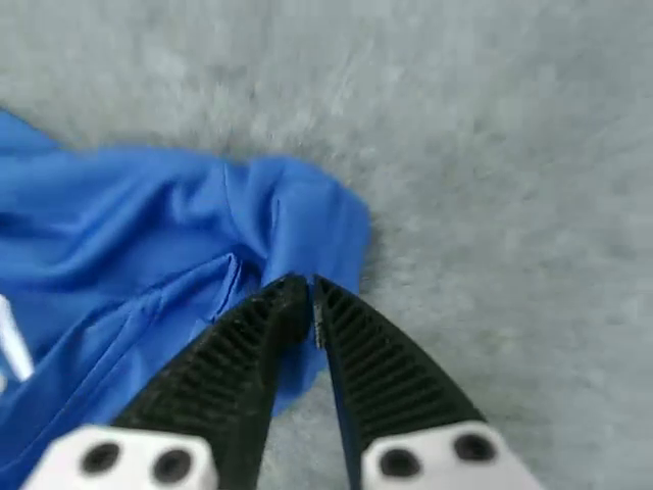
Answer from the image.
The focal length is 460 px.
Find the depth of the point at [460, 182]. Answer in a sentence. Measured from the camera, the point at [460, 182] is 0.187 m away.
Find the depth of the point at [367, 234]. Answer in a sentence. Measured from the camera, the point at [367, 234] is 0.178 m away.
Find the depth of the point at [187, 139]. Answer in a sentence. Measured from the camera, the point at [187, 139] is 0.173 m away.
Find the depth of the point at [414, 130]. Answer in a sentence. Measured from the camera, the point at [414, 130] is 0.184 m away.
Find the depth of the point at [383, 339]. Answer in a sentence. Measured from the camera, the point at [383, 339] is 0.106 m away.
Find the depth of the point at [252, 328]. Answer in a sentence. Measured from the camera, the point at [252, 328] is 0.109 m away.
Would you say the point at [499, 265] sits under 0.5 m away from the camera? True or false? True
